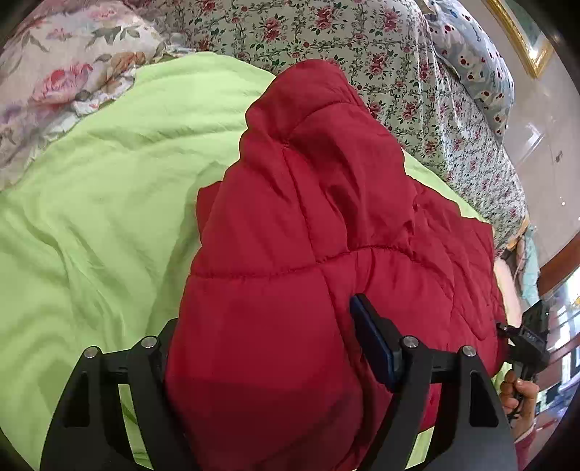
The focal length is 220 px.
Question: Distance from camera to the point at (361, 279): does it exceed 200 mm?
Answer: No.

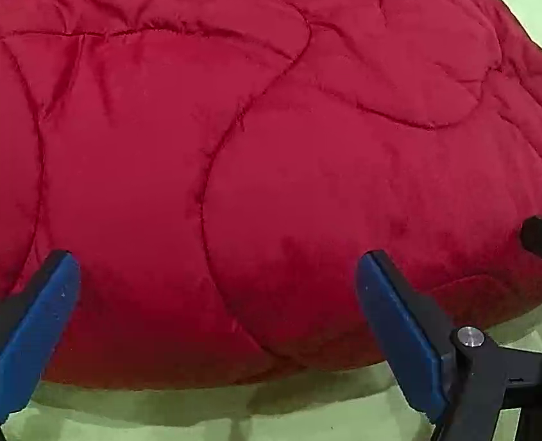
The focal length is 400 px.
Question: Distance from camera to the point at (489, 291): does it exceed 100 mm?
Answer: Yes.

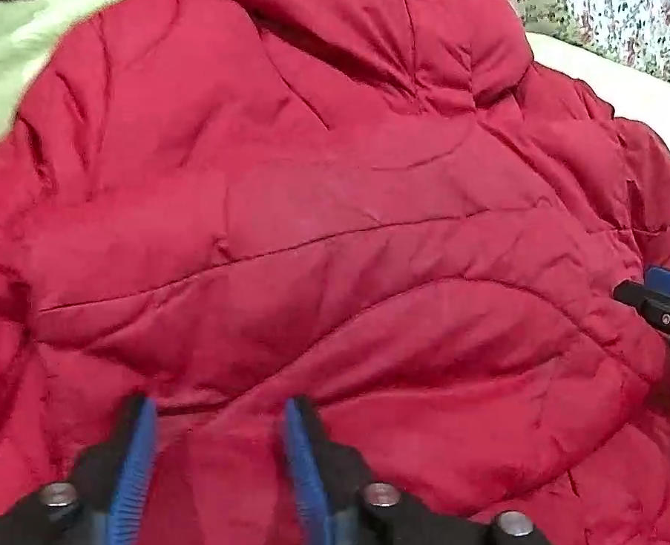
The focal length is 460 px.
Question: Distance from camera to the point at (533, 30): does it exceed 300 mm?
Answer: Yes.

